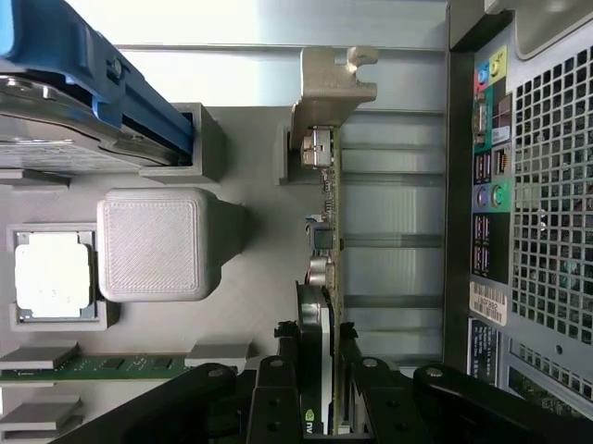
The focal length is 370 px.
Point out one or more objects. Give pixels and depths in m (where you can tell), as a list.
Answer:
- chip (53, 275): 0.216 m
- memory stick (93, 364): 0.219 m
- square grey block (157, 246): 0.090 m
- gpu (330, 213)
- drive (56, 119): 0.099 m
- grey tray (250, 277): 0.233 m

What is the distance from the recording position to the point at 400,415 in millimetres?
78

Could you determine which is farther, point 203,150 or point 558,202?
point 203,150

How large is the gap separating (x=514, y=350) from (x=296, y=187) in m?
0.16

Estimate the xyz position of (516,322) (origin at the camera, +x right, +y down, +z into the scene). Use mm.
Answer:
(108, 47, 176)

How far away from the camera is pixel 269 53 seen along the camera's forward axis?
0.23 m

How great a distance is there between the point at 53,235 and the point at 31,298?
0.130ft

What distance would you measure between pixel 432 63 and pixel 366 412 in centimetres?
22.2

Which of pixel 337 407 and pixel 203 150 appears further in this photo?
pixel 203 150

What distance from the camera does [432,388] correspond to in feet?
0.31

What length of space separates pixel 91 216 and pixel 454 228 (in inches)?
8.89

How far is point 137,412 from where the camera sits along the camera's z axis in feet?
0.27

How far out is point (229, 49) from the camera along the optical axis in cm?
23.1

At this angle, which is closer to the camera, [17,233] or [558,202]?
[558,202]

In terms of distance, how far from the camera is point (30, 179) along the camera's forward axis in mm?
196

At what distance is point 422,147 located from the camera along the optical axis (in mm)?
235

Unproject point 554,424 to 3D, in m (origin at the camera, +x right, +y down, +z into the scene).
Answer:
(0.056, 0.043, 0.078)

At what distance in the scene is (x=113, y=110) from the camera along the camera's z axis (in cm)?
10.7
